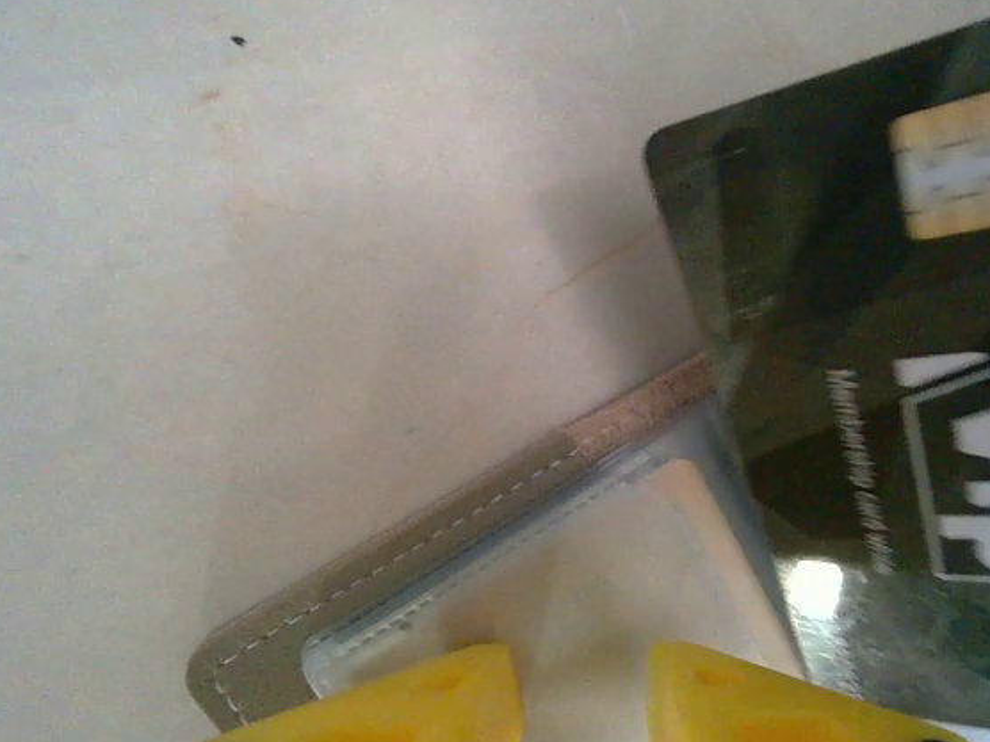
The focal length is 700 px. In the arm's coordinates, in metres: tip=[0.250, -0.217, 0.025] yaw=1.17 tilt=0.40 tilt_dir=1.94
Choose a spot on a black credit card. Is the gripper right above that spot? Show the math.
Black credit card: at (892, 435)
Where the gripper would land: (564, 656)
Gap right in the image ≈ 0.030 m
Gap up in the image ≈ 0.035 m
Image right, in the arm's axes = (cos(yaw), sin(yaw)) = (cos(1.17), sin(1.17)) = (0.390, 0.921)
Image up, in the arm's axes = (-sin(yaw), cos(yaw)) = (-0.921, 0.390)
Move = gap right * image right + gap up * image up = 0.030 * (0.390, 0.921) + 0.035 * (-0.921, 0.390) = (-0.021, 0.041) m
Target = tip + move = (0.250, -0.217) + (-0.021, 0.041) = (0.229, -0.176) m
Length of the move = sqrt((-0.021)^2 + 0.041^2) = 0.046 m
Lined up (within 0.02 m)? 0.046 >= 0.02, so no
